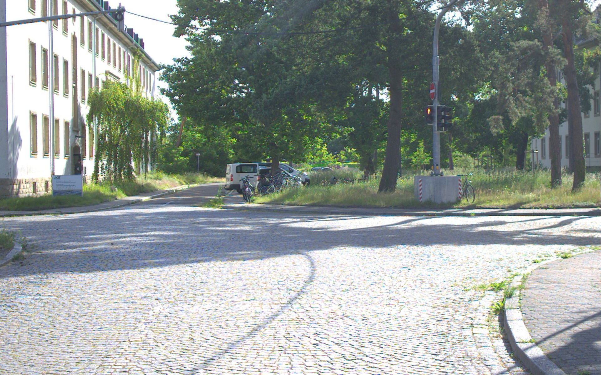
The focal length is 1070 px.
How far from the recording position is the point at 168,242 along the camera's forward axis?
834 inches

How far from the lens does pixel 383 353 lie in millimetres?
8901

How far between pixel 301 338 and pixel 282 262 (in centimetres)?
739

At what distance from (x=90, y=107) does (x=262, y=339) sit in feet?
191

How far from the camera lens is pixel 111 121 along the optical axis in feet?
224

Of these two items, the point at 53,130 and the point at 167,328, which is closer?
the point at 167,328

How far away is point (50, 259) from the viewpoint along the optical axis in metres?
18.0

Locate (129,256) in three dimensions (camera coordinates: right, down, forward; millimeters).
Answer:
(-2892, 1237, 18363)

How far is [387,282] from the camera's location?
46.6 ft

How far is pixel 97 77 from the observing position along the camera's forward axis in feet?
226

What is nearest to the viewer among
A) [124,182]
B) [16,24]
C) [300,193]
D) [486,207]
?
[486,207]

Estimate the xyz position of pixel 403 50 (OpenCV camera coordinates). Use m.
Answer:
(3.89, -4.91, 39.86)

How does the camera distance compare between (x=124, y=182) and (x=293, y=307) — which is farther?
(x=124, y=182)

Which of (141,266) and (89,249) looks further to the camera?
(89,249)

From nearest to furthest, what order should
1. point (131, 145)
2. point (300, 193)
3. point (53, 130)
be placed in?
1. point (300, 193)
2. point (53, 130)
3. point (131, 145)

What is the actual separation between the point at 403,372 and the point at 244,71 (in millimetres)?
46149

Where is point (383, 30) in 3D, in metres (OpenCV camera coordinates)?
(3.26, -5.84, 41.10)

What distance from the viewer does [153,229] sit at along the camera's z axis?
84.0ft

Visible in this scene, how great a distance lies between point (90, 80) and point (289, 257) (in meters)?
50.6

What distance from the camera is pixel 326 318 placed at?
10814 millimetres

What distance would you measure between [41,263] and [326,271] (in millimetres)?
5069

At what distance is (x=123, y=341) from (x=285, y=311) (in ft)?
8.03

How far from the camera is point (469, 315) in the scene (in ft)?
37.2
